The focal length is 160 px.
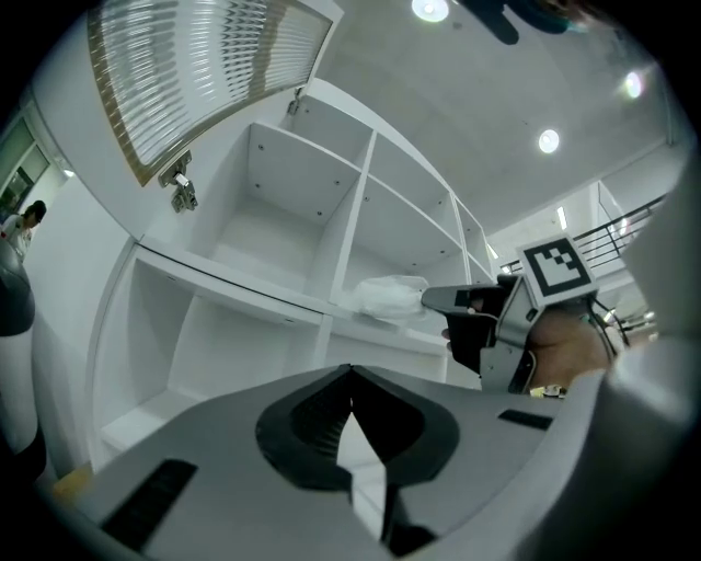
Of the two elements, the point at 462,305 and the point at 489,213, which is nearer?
the point at 462,305

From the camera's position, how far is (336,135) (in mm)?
488

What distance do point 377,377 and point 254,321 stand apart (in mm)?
367

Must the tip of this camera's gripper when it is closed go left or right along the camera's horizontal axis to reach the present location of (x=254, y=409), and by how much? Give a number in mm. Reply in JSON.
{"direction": "left", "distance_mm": 46}

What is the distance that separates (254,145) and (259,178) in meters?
0.099

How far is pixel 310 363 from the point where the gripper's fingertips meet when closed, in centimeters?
11.0

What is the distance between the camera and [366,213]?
43.7 centimetres

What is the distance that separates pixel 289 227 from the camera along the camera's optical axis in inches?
18.54

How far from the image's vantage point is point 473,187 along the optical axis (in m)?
3.360

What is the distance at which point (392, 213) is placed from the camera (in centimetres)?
41.9

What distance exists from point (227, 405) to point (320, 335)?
5.99 inches

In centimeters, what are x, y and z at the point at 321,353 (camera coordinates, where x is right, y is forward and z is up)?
(-3.5, 19.5, -8.9)

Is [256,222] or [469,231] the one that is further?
[469,231]

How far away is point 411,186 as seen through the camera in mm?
623

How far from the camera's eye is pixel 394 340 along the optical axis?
347 mm

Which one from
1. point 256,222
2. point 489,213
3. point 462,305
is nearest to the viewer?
point 462,305

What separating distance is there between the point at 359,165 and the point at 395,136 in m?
1.424

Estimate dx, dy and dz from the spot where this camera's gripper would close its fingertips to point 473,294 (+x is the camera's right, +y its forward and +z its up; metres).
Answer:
(0.127, 0.044, 0.040)

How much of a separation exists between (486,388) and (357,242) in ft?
1.718

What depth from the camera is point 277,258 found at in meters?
0.432

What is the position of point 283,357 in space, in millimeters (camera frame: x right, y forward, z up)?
(-162, 370, -186)

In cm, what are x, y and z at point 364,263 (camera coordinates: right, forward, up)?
(5.2, 56.9, 6.5)

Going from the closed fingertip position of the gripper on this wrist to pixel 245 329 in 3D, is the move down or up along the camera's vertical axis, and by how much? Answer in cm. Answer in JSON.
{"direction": "down", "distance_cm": 5.9}

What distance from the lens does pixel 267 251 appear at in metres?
0.424

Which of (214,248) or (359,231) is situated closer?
(214,248)

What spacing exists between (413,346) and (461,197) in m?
5.044

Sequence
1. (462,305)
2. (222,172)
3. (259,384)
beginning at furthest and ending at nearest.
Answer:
(259,384)
(222,172)
(462,305)
